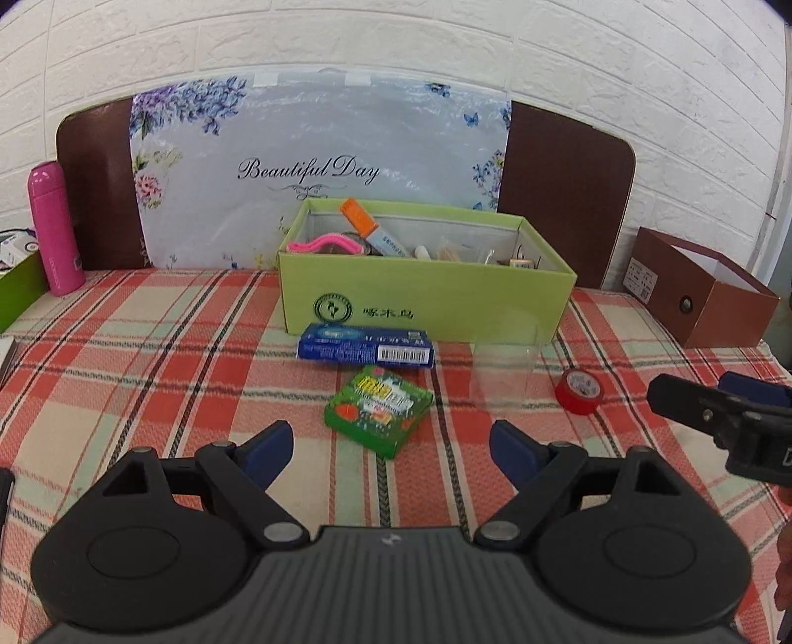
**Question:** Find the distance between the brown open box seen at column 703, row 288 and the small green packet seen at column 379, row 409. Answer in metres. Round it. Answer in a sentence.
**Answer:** The distance is about 0.44 m.

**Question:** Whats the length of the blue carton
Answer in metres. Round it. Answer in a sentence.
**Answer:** It's 0.11 m long.

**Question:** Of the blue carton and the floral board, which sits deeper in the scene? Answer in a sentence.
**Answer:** It would be the floral board.

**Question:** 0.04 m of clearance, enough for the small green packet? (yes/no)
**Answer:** No.

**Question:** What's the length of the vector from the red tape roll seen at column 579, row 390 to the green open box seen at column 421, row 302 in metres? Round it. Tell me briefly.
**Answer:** About 0.17 m.

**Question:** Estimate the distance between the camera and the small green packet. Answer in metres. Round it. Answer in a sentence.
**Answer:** Its depth is about 0.26 m.

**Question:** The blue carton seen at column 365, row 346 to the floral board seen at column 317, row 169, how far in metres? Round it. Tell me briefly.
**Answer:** 0.24 m or so.

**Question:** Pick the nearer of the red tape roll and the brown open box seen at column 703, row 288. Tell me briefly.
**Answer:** The red tape roll.

